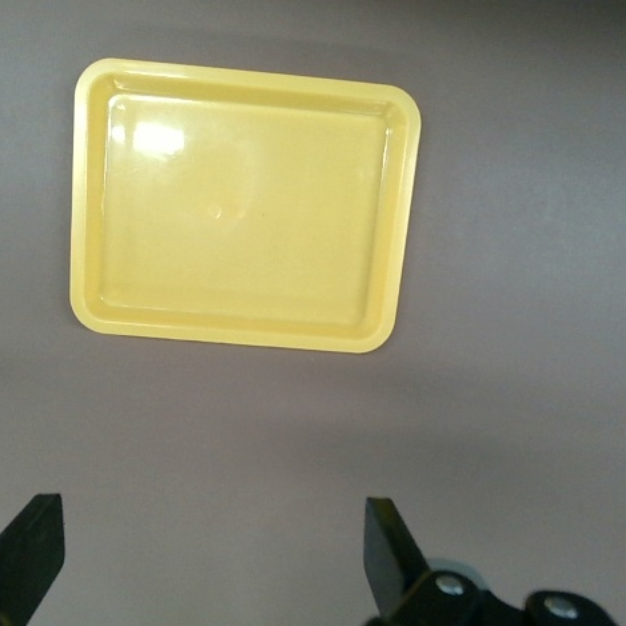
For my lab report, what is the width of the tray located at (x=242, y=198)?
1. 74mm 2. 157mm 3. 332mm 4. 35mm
3
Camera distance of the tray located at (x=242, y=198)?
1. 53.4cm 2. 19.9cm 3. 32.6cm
1
